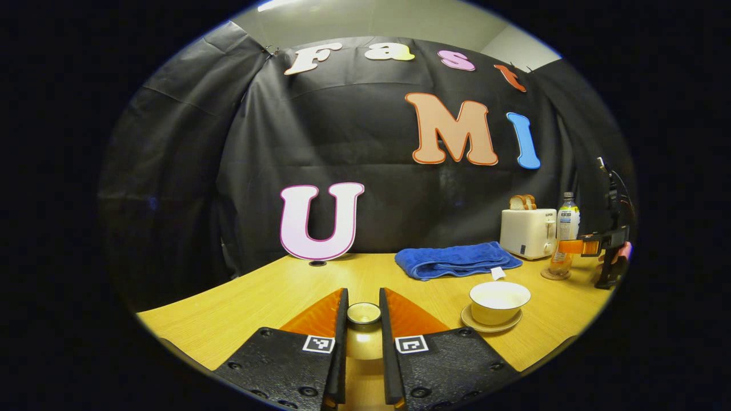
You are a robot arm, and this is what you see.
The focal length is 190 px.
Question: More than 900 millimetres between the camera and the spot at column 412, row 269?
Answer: Nope.

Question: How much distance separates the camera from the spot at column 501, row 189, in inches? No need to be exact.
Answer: Approximately 24 inches.

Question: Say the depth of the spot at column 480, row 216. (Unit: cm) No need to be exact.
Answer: Approximately 63 centimetres.

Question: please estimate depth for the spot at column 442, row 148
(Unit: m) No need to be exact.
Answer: Approximately 0.63 metres.

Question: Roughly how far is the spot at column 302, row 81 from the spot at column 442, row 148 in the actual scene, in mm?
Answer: Approximately 822 millimetres.

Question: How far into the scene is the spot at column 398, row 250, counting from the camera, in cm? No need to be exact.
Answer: Approximately 67 centimetres.

